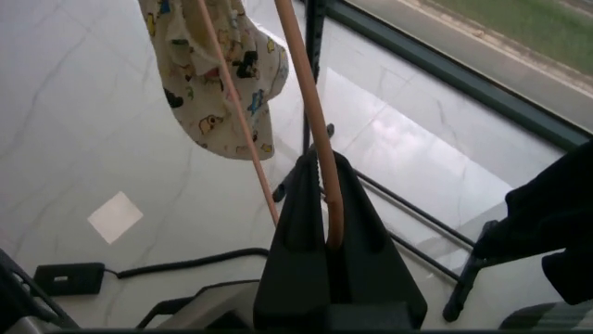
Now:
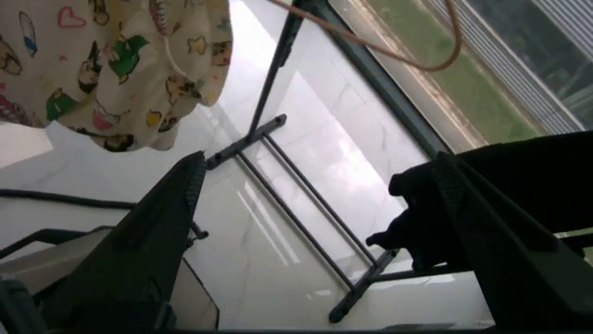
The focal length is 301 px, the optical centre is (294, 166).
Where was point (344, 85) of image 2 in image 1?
[380, 72]
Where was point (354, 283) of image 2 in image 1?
[459, 273]
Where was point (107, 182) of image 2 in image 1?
[195, 241]
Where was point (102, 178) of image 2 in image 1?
[189, 240]
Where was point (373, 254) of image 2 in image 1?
[470, 237]
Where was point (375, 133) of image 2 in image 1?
[429, 108]
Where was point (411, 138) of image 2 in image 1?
[471, 100]
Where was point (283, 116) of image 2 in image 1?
[331, 126]
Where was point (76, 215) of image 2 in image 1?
[179, 279]
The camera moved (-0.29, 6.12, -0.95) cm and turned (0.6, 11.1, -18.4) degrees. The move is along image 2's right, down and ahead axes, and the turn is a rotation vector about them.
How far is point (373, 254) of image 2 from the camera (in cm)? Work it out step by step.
In image 1: (470, 237)
Lens distortion: small
Without the rotation = (470, 237) rotated by (-0.6, -11.1, 18.4) degrees = (372, 274)
Disparity in y = 274 - 254 = 20 px
Pixels from centre = 274 - 166 = 108 px
Depth = (focal length * move down - pixels from centre * move ahead) / disparity = (301 * 6.12 - 108 * (-0.95)) / 20 = (1842.12 - (-102.6)) / 20 = 1944.72 / 20 = 97.2 cm
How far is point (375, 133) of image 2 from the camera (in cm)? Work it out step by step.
In image 1: (429, 108)
Lens distortion: small
Without the rotation = (429, 108) rotated by (-0.6, -11.1, 18.4) degrees = (374, 149)
Disparity in y = 149 - 133 = 16 px
Pixels from centre = 149 - 166 = -17 px
Depth = (focal length * move down - pixels from centre * move ahead) / disparity = (301 * 6.12 - (-17) * (-0.95)) / 16 = (1842.12 - 16.15) / 16 = 1825.97 / 16 = 114.1 cm
